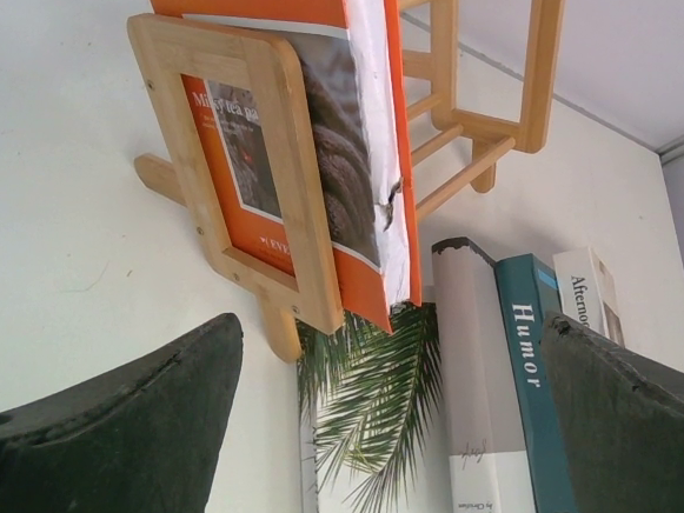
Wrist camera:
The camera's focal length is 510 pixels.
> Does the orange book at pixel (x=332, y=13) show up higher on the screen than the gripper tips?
yes
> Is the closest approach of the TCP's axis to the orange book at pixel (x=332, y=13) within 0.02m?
no
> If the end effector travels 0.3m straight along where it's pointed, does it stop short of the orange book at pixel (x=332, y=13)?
no
